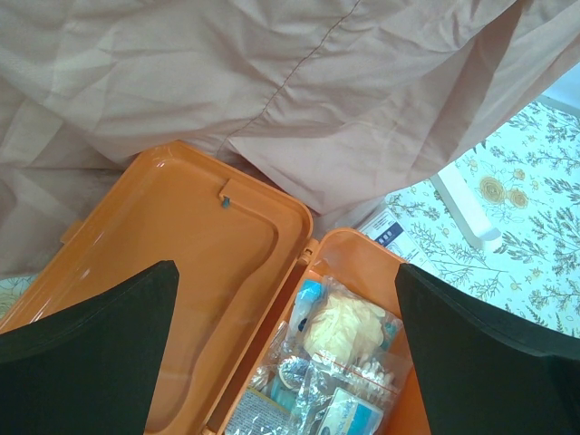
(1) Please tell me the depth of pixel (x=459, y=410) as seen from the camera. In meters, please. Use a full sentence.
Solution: Pixel (x=459, y=410) lies at roughly 0.094 metres from the camera.
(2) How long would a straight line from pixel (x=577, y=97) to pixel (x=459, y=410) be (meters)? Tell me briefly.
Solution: Straight-line distance, pixel (x=577, y=97) to pixel (x=459, y=410): 0.694 metres.
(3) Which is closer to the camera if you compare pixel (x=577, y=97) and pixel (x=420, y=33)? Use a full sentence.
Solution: From the camera's viewpoint, the closer of pixel (x=577, y=97) and pixel (x=420, y=33) is pixel (x=420, y=33).
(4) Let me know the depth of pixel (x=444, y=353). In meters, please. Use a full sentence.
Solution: Pixel (x=444, y=353) has a depth from the camera of 0.104 metres.
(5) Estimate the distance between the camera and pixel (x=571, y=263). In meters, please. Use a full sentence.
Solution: The camera's distance to pixel (x=571, y=263) comes out to 0.501 metres.
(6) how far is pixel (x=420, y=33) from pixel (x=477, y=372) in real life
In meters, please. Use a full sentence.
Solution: The distance from pixel (x=477, y=372) to pixel (x=420, y=33) is 0.178 metres.
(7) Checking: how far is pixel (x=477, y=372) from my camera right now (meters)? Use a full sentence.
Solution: Pixel (x=477, y=372) is at a depth of 0.086 metres.
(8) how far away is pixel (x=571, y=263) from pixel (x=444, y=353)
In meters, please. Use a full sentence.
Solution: The actual distance between pixel (x=444, y=353) and pixel (x=571, y=263) is close to 0.515 metres.
